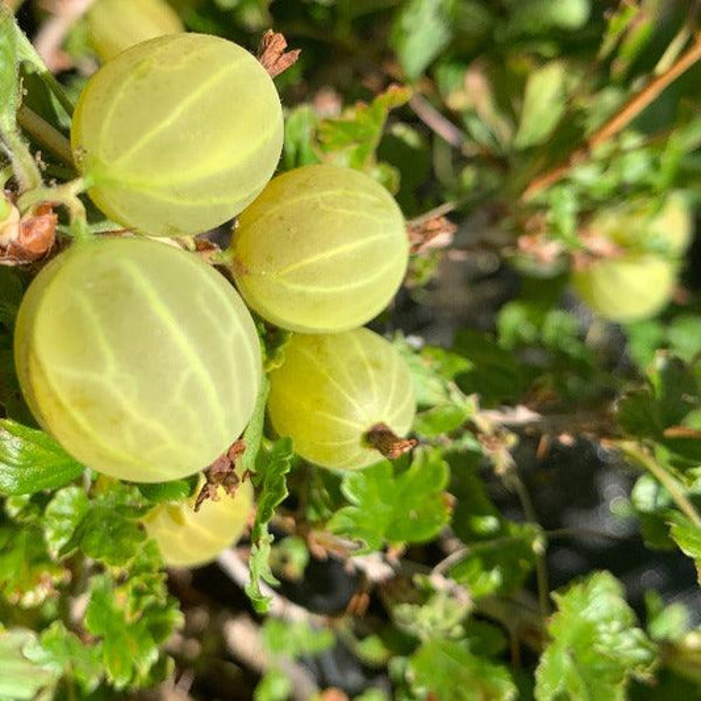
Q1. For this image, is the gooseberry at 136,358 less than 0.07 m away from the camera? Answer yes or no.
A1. no

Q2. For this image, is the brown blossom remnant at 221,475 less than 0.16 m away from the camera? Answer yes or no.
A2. yes

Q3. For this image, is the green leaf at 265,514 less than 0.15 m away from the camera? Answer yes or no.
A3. yes

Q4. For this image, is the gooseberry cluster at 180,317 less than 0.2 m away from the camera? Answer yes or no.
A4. yes

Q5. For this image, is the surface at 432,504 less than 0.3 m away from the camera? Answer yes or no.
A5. yes

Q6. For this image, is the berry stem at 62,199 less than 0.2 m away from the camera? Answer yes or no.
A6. yes

